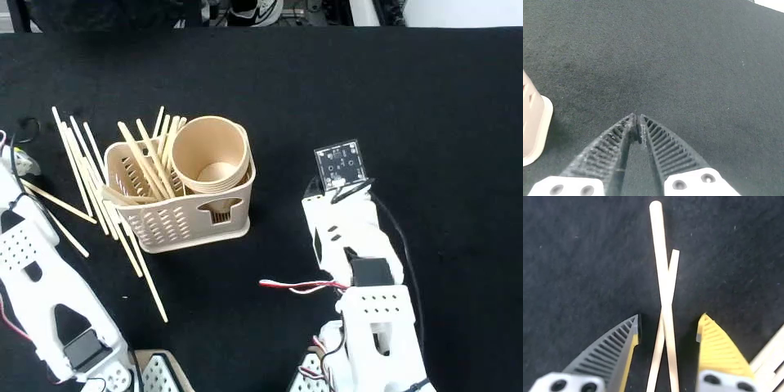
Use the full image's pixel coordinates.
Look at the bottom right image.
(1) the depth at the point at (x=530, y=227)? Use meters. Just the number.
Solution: 0.095
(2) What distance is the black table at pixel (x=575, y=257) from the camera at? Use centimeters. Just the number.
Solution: 10.2
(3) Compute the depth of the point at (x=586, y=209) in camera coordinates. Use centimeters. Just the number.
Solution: 9.4
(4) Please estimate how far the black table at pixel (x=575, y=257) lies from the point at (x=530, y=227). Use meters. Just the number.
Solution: 0.026
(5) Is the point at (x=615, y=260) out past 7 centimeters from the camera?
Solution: yes
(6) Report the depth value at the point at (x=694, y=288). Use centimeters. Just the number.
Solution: 11.0
